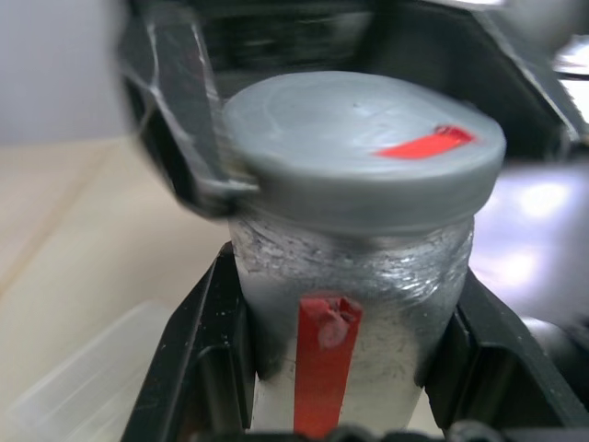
- What's the depth to the spot at pixel (248, 278)? Give it in inches. Reply in plain English.
- Around 2.4 in.
- Can you tell how far the spot at pixel (33, 259) is from the camera? Give it in inches. Reply in plain English.
- Looks like 15.3 in.
- How far away does the spot at pixel (406, 386) sit from the point where this was shot? Give it in inches. Reply in plain English.
- About 2.7 in.
- What's the depth of the spot at pixel (28, 248) in this frame? Give it in inches. Reply in plain English.
- Its depth is about 15.9 in.
